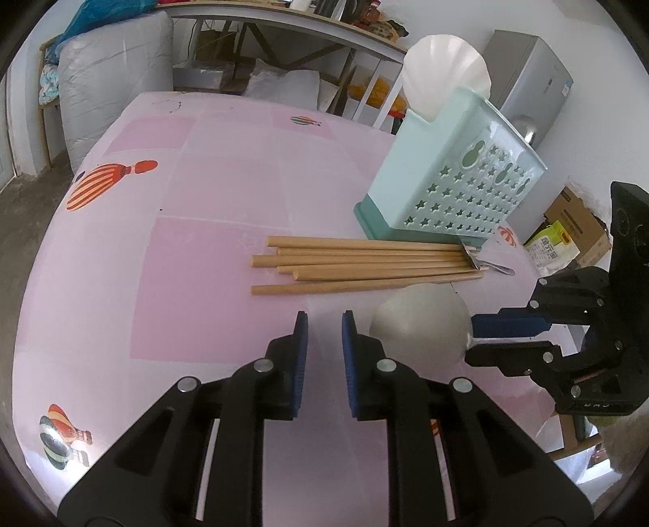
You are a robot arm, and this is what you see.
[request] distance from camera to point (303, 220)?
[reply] 19.3 centimeters
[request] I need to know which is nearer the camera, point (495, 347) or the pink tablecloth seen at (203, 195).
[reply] point (495, 347)
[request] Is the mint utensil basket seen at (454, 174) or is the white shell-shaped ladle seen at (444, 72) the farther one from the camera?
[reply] the mint utensil basket
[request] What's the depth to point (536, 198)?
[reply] 150.4 centimeters
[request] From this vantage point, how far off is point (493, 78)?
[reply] 124.3 centimeters
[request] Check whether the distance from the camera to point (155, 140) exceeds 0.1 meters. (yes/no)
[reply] yes
